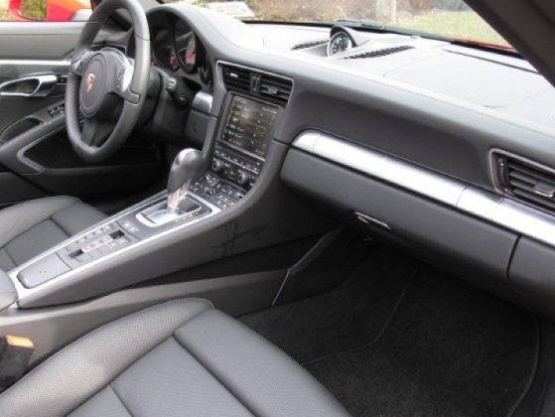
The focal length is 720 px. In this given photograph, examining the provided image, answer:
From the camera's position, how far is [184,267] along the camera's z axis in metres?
2.00

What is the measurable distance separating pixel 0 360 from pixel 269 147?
923 mm

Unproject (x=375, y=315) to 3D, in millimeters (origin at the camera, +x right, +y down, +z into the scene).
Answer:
(320, 349, 2359)

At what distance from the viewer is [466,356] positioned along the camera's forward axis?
85.2 inches

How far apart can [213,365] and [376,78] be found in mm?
824

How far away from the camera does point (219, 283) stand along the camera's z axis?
208 centimetres

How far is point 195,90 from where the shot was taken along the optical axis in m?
2.51

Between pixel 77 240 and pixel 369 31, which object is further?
pixel 369 31

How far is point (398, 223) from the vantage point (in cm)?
172

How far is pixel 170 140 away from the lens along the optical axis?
2562mm

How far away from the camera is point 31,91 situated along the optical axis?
2.78m

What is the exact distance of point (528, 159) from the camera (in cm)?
140

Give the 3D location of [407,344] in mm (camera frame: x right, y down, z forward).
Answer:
(411, 430, 2292)

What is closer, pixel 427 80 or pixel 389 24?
pixel 427 80

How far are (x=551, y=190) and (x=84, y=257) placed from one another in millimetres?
1156

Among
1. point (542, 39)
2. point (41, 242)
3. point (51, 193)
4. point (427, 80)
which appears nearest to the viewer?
point (542, 39)

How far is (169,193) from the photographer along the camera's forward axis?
2.12m

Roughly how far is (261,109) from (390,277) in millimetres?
725

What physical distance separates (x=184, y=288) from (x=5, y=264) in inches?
21.2

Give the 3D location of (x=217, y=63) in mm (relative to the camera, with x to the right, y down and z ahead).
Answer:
(-187, -456, 2254)

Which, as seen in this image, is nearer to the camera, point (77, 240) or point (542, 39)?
point (542, 39)

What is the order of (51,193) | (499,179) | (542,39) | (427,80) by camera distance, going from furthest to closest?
(51,193)
(427,80)
(499,179)
(542,39)

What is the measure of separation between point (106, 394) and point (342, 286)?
1.08 metres
